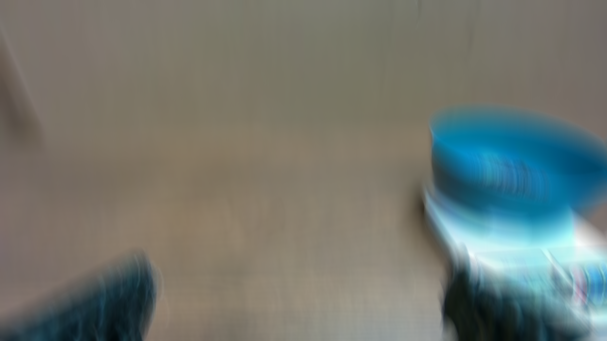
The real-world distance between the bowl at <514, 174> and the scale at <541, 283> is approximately 152 millimetres.
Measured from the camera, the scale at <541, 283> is 274 millimetres away.
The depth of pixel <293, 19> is 518 millimetres.
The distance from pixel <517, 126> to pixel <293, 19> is 374 millimetres.
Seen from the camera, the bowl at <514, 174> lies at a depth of 380 millimetres.
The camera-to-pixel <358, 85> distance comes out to 578 millimetres.
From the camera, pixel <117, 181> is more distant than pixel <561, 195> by 212 millimetres.
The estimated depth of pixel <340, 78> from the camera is 570 millimetres.
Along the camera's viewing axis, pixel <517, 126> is 383 millimetres out.
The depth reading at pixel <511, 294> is 73 millimetres.
